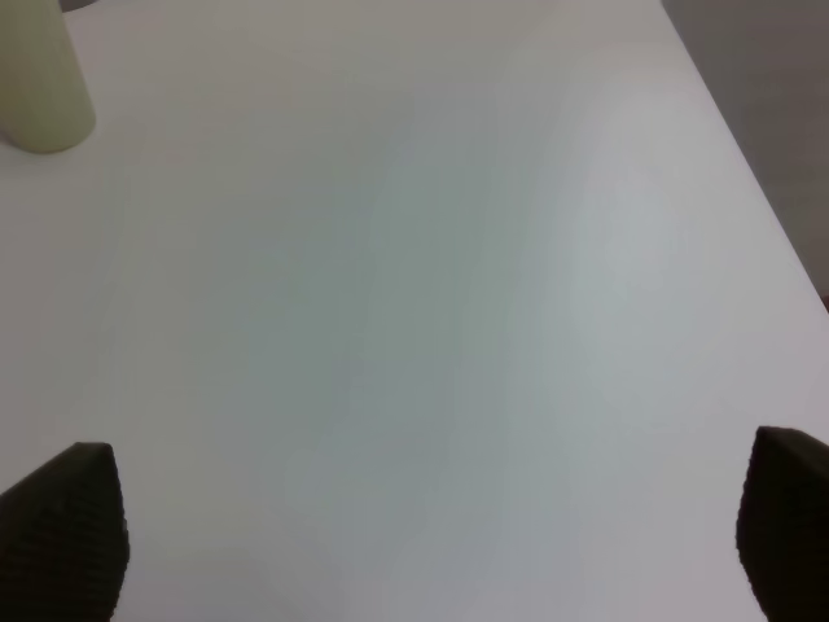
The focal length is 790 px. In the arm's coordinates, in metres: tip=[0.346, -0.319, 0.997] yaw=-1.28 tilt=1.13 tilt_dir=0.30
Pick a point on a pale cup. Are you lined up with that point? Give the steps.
Pale cup: pixel (42, 78)
Where the gripper would land, going straight down: below the image
Offset right in the image ≈ -0.215 m
Offset up in the image ≈ 0.361 m
Image right, in the arm's axes = (cos(yaw), sin(yaw)) = (cos(-1.28), sin(-1.28)) = (0.287, -0.958)
Image up, in the arm's axes = (-sin(yaw), cos(yaw)) = (0.958, 0.287)
Move = offset right × image right + offset up × image up = -0.215 × (0.287, -0.958) + 0.361 × (0.958, 0.287) = (0.284, 0.310) m
Target = tip + move = (0.346, -0.319) + (0.284, 0.310) = (0.630, -0.009) m
Length of the move = √(0.284² + 0.310²) = 0.420 m
Lined up (within 0.02 m)? 0.420 ≥ 0.02, so no
